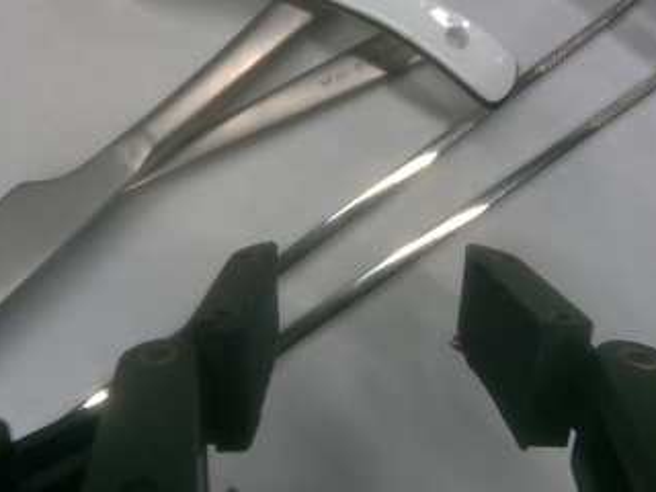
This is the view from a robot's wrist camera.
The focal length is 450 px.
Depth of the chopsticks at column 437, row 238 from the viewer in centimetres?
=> Somewhere near 12.9cm.
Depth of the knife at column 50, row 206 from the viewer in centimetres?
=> Somewhere near 11.6cm.
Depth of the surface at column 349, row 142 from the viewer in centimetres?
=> Somewhere near 13.1cm.
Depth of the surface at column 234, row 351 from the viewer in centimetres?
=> Somewhere near 6.9cm.
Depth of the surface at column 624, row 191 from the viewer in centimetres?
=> Somewhere near 12.9cm.
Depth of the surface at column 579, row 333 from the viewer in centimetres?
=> Somewhere near 6.6cm.
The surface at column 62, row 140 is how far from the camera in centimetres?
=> 13.1cm or so.
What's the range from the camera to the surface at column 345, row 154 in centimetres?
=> Depth: 13.0cm.
